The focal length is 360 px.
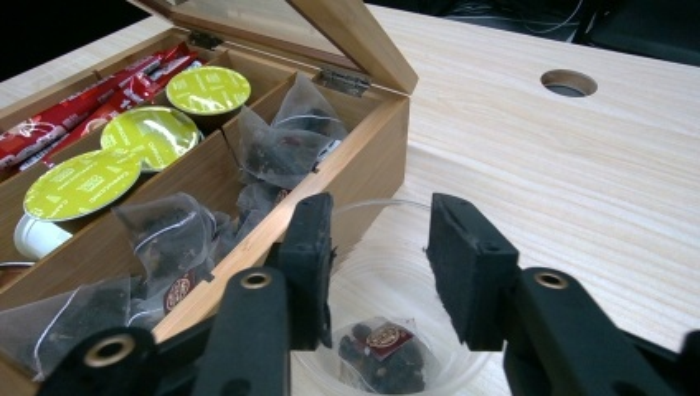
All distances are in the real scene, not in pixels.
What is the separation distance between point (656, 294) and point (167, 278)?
266 millimetres

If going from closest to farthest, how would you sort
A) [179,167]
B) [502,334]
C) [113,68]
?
1. [502,334]
2. [179,167]
3. [113,68]

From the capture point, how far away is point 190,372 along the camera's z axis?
60 millimetres

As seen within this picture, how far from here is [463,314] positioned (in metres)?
0.08

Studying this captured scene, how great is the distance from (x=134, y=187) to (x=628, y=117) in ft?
1.24

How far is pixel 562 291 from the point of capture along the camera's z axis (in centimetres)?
6.3

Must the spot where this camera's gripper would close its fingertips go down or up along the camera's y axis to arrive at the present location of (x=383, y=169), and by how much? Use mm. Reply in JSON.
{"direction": "up", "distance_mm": 24}

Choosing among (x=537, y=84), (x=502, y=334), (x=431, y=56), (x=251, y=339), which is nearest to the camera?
(x=251, y=339)

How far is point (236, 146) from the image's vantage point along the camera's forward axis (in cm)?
21.8

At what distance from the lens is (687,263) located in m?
0.21

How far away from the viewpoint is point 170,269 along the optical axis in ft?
0.57

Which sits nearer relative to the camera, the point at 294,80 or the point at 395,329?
the point at 395,329

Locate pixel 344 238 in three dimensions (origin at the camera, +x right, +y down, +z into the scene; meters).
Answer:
(-0.003, 0.025, 0.217)

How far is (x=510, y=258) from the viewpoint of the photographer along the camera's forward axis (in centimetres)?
7.1

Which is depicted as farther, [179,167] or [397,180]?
[397,180]

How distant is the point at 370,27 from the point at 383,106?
0.06 meters

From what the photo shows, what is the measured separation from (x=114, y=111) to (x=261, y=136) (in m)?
0.11

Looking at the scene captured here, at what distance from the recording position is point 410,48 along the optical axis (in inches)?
16.15

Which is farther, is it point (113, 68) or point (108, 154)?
point (113, 68)

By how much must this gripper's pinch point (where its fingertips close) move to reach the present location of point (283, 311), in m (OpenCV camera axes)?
(-0.020, 0.012, -0.052)

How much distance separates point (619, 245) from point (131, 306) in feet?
0.93

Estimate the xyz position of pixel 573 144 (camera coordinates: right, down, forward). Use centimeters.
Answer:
(18.2, -4.3, 29.0)

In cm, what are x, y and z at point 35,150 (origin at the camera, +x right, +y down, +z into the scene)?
(-18.7, -2.8, 21.2)

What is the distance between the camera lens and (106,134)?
0.21 m

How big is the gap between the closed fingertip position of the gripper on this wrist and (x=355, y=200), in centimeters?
9.8

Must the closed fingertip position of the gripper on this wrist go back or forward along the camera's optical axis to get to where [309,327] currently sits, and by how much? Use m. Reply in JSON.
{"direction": "back", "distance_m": 0.037}

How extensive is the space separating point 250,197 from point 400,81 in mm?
108
